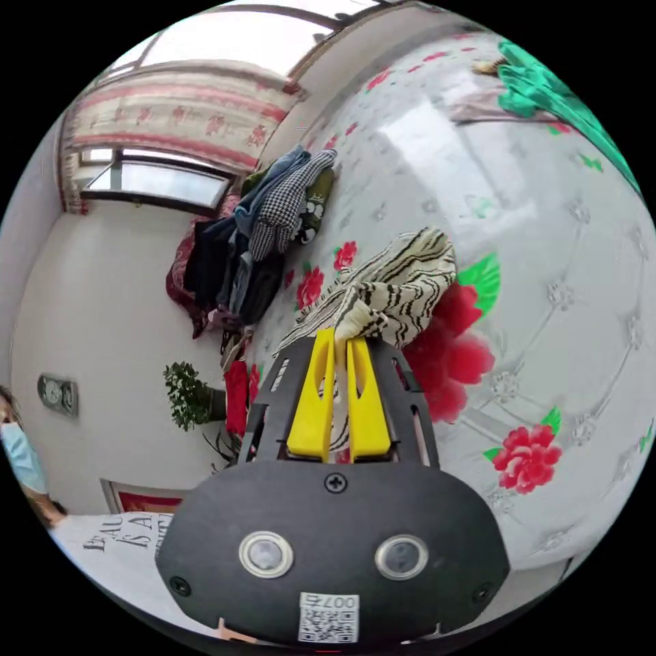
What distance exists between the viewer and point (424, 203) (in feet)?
0.875

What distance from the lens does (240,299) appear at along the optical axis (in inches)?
34.02

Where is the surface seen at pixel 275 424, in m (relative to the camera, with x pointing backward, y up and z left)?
(-0.065, -0.034, 0.020)

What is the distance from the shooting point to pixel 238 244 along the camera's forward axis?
2.391 ft

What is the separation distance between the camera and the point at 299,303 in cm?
62.3

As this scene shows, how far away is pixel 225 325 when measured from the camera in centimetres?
125.9

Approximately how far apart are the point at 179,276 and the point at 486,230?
1.608 m

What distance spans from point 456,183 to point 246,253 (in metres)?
0.798

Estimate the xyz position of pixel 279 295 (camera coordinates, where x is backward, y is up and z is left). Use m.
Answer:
(-0.802, 0.163, 0.218)

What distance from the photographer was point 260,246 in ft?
2.155

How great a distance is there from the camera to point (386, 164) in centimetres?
35.3

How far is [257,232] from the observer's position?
0.587 meters

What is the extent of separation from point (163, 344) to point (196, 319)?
328mm

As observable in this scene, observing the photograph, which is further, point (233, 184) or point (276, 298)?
point (233, 184)

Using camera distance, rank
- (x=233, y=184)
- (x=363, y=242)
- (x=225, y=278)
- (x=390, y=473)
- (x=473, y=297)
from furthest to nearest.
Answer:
(x=233, y=184)
(x=225, y=278)
(x=363, y=242)
(x=473, y=297)
(x=390, y=473)

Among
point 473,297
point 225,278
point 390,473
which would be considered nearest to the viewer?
point 390,473

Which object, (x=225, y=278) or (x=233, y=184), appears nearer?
(x=225, y=278)

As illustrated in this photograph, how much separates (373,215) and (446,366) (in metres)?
0.346

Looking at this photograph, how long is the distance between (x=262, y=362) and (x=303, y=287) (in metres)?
0.429

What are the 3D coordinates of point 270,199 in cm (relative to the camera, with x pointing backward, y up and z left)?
(-48.7, 40.7, 17.8)

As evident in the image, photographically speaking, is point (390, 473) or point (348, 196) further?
point (348, 196)

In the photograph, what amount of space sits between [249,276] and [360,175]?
1.980 feet

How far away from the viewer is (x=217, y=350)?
1.429 m
